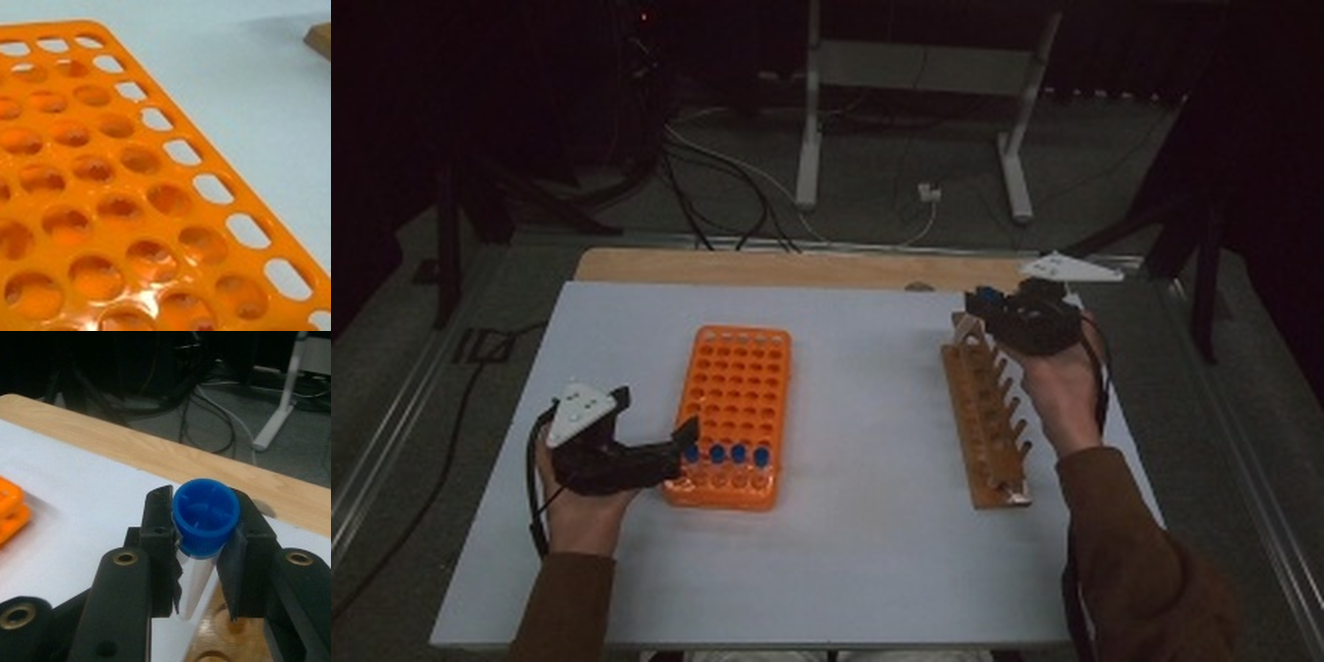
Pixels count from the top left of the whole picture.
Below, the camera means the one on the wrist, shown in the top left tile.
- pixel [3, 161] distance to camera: 0.20 m
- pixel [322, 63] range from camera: 0.45 m
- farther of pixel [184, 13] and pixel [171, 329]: pixel [184, 13]
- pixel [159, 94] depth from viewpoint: 0.27 m
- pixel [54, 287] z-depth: 0.17 m
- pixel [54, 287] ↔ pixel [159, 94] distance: 0.12 m
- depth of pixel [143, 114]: 0.26 m
